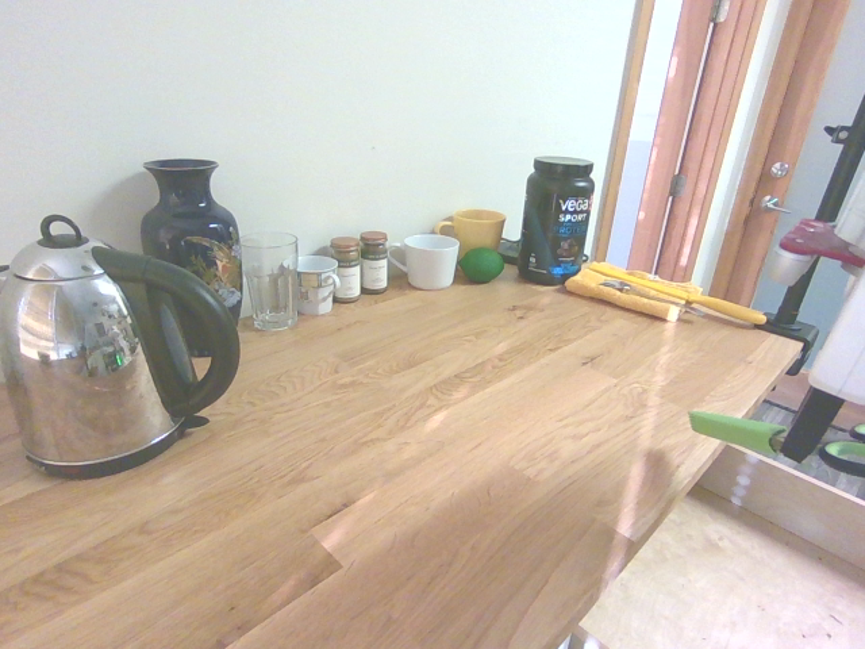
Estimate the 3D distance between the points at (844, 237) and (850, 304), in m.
0.07
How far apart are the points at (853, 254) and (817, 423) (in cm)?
13.3
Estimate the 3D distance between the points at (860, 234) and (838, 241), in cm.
1.8
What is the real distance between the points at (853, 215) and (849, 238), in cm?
1.5
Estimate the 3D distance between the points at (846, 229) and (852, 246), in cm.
1.4
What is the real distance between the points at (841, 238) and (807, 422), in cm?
14.6
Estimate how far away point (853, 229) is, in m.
0.35
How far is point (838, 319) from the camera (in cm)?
31.5
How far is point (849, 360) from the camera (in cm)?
31.3
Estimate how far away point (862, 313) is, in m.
0.31
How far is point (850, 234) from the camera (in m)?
0.35
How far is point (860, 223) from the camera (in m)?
0.34
